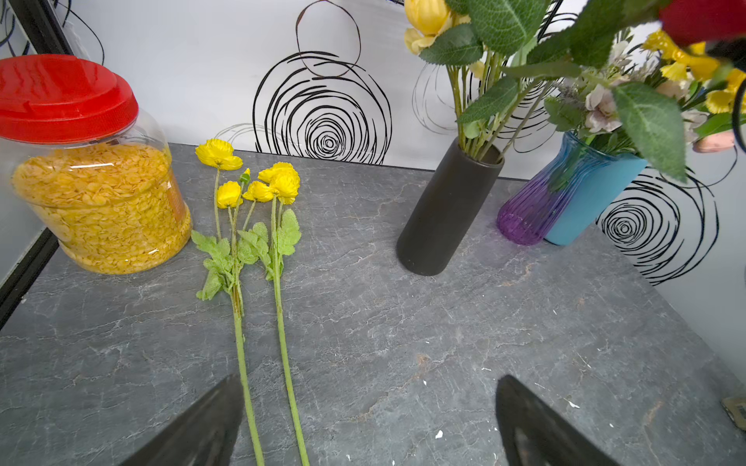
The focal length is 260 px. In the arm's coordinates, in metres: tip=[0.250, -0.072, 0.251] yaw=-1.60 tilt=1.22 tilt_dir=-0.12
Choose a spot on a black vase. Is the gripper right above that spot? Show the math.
Black vase: at (462, 181)
Spot straight below the gripper: (313, 454)
Offset right in the picture: about 0.140 m
Offset up in the picture: about 0.246 m
Picture right, in the arm's axes = (cos(yaw), sin(yaw)) = (cos(-1.60), sin(-1.60)) = (-0.029, -1.000)
Picture up, in the arm's axes = (-sin(yaw), cos(yaw)) = (1.000, -0.029)
Move = offset right * picture right + offset up * picture up = 0.140 * (-0.029, -1.000) + 0.246 * (1.000, -0.029) = (0.242, -0.147) m
Goal = tip + move = (0.250, -0.072) + (0.242, -0.147) = (0.492, -0.219) m
Distance to move = sqrt(0.242^2 + (-0.147)^2) = 0.283 m
Lined up (within 0.02 m)? 0.283 >= 0.02, so no
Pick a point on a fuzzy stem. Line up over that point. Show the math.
Fuzzy stem: at (276, 253)
Spot straight below the gripper: (313, 454)
Offset right in the picture: about -0.087 m
Offset up in the picture: about 0.216 m
Picture right, in the arm's axes = (cos(yaw), sin(yaw)) = (cos(-1.60), sin(-1.60)) = (-0.029, -1.000)
Picture up, in the arm's axes = (-sin(yaw), cos(yaw)) = (1.000, -0.029)
Move = offset right * picture right + offset up * picture up = -0.087 * (-0.029, -1.000) + 0.216 * (1.000, -0.029) = (0.219, 0.081) m
Goal = tip + move = (0.250, -0.072) + (0.219, 0.081) = (0.469, 0.009) m
Distance to move = sqrt(0.219^2 + 0.081^2) = 0.233 m
Lined up already (within 0.02 m)? 0.233 >= 0.02, so no
